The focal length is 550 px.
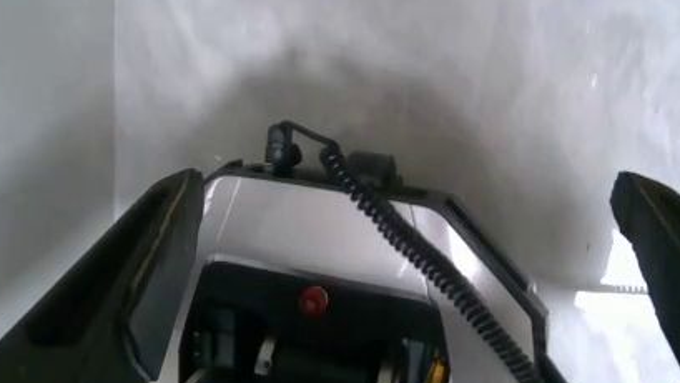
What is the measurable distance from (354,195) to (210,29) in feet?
1.366

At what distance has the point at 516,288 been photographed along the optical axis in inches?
20.46

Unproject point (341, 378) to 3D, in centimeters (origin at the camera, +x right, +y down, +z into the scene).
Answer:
(0.2, 21.0, 61.0)

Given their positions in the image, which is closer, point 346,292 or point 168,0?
point 346,292

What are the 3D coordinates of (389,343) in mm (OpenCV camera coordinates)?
(55, 166, 591)

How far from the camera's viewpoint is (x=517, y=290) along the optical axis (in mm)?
520

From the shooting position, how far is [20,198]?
76.3 centimetres

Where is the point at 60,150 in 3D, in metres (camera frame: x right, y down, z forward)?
(-0.402, -0.058, 0.809)

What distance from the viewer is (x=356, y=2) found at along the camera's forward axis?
723mm

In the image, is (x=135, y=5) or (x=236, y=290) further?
(x=135, y=5)

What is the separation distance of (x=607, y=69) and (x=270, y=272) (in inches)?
18.44

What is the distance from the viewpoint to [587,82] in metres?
0.653

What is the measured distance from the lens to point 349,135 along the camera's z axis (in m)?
0.769

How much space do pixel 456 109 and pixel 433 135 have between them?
0.155 ft

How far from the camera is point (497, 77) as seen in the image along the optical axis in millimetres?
687

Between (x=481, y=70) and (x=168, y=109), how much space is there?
475mm

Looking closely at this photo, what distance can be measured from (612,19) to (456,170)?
26.3 cm

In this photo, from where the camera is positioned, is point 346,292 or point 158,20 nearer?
point 346,292

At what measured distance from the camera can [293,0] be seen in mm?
749

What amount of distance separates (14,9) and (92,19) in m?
0.126

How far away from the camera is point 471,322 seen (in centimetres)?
51.5
